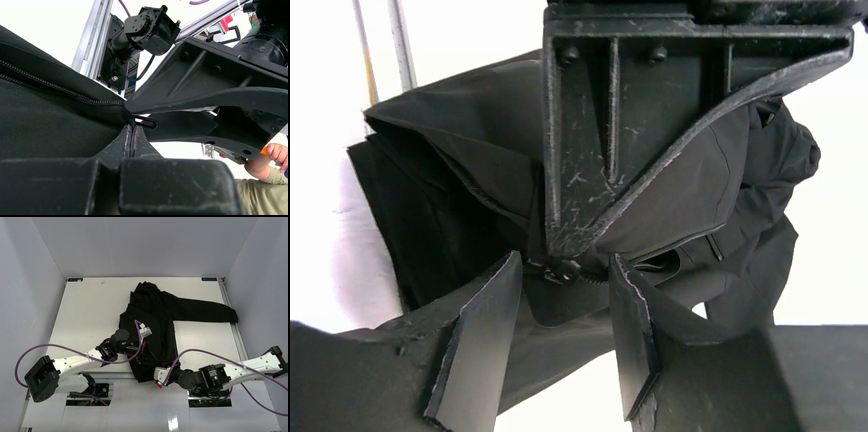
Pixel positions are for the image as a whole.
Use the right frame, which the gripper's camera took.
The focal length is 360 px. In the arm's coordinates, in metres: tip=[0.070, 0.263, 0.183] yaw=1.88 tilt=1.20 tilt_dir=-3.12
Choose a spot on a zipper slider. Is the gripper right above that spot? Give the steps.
Zipper slider: pixel (561, 268)
Where the gripper would land: (564, 260)
Gap right in the picture: about -0.003 m
Gap up in the picture: about -0.003 m
Picture right, in the arm's axes = (cos(yaw), sin(yaw)) = (cos(1.88), sin(1.88)) = (-0.304, 0.953)
Picture up, in the arm's axes = (-sin(yaw), cos(yaw)) = (-0.953, -0.304)
Move = gap right * picture right + gap up * picture up = -0.003 * (-0.304, 0.953) + (-0.003) * (-0.953, -0.304) = (0.004, -0.002) m
New position = tip + move = (0.070, 0.263) + (0.004, -0.002) = (0.074, 0.261) m
Length of the move = sqrt(0.004^2 + (-0.002)^2) = 0.004 m
Lined up (within 0.02 m)? 0.004 < 0.02, so yes
